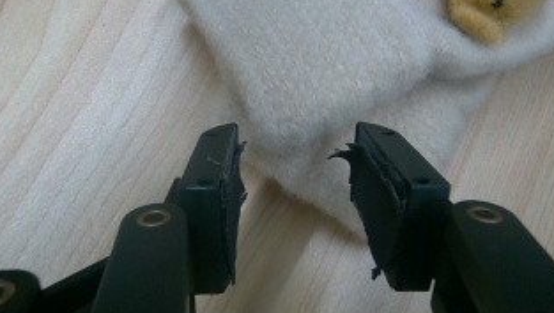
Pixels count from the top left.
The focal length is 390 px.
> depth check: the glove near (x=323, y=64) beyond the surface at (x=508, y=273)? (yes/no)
yes
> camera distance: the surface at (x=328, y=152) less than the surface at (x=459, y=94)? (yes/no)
yes
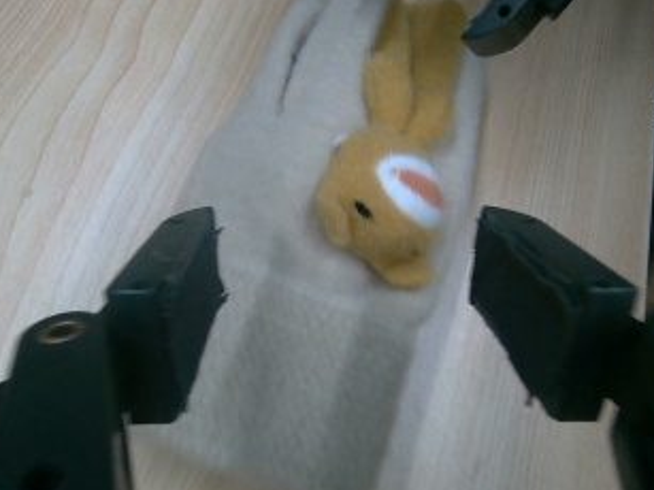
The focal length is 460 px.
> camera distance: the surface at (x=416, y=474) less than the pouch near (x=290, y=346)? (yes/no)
no
